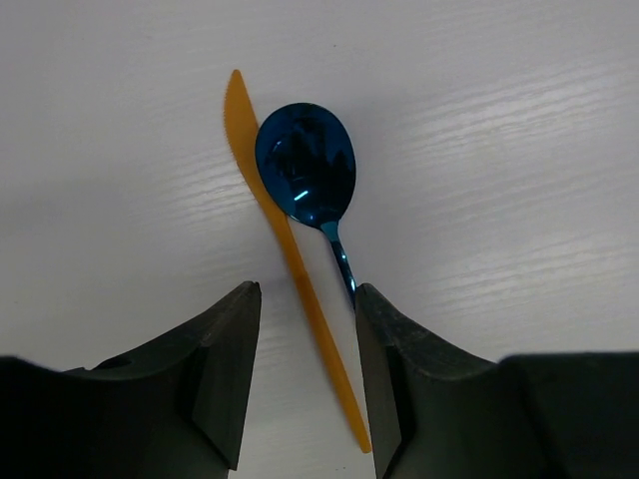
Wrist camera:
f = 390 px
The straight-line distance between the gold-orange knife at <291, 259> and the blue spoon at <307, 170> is 4.3 cm.
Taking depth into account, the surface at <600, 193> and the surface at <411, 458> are 16.6 cm apart.
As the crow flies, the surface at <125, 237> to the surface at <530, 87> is 19.1 cm.
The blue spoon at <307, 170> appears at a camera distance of 16.0 cm.
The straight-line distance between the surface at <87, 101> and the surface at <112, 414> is 15.9 cm.
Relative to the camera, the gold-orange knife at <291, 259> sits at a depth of 17.9 cm.
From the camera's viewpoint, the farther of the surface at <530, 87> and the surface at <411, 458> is the surface at <530, 87>.
